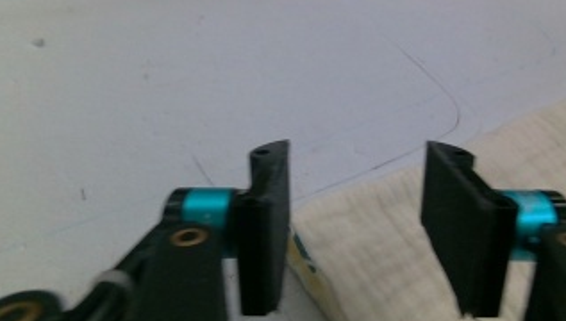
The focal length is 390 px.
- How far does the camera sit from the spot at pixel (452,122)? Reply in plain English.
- That's 20 cm.
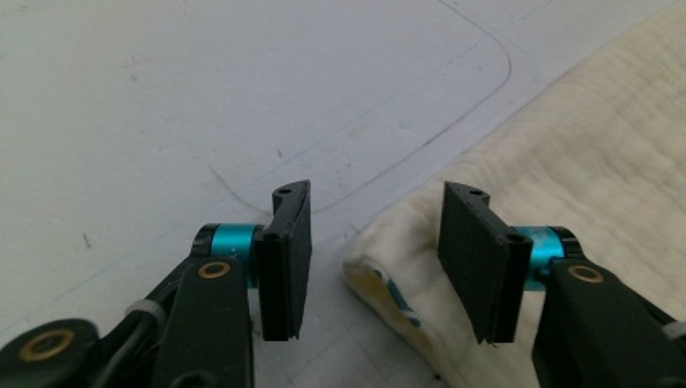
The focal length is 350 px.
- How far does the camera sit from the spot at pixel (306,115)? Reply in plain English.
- That's 14 cm.
